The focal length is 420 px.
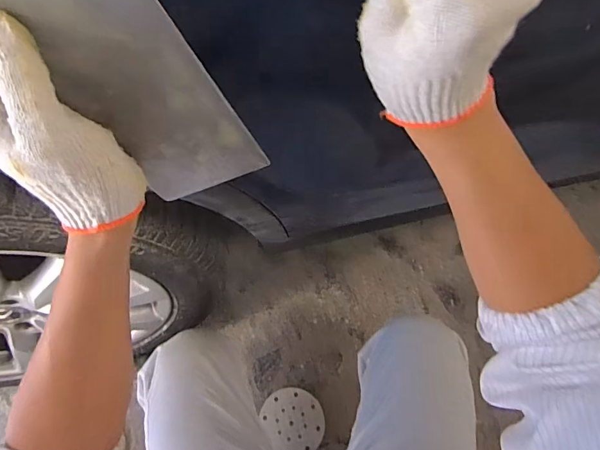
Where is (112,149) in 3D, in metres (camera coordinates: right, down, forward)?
(-0.111, -0.045, 0.245)

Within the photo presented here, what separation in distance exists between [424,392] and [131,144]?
1.963 ft

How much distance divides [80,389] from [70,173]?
171 millimetres

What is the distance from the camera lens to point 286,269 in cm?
112.2

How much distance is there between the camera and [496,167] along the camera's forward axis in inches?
11.26

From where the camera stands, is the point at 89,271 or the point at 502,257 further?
the point at 502,257

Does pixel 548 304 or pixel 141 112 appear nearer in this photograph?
pixel 141 112

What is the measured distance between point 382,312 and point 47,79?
0.977 metres

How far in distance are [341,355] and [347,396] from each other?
0.297 feet

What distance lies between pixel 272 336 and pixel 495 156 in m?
0.826

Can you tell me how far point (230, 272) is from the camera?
111.0 centimetres

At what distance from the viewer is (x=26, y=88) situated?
20.8 cm

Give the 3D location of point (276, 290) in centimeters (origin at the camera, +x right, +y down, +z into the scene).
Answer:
(-6.2, 16.9, 108.7)

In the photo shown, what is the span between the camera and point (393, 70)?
23.5 cm

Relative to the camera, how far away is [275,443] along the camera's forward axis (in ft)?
2.991

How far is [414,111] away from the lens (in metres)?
0.260

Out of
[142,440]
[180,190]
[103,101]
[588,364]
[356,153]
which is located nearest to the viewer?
[103,101]

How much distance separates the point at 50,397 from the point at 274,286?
2.641 ft

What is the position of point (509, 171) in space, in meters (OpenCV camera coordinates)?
(0.140, -0.036, 0.288)

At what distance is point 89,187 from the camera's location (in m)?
0.233

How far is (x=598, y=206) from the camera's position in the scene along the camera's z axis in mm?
1248

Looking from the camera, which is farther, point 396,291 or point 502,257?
point 396,291

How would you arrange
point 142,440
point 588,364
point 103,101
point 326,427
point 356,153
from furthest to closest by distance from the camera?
point 326,427 → point 142,440 → point 356,153 → point 588,364 → point 103,101
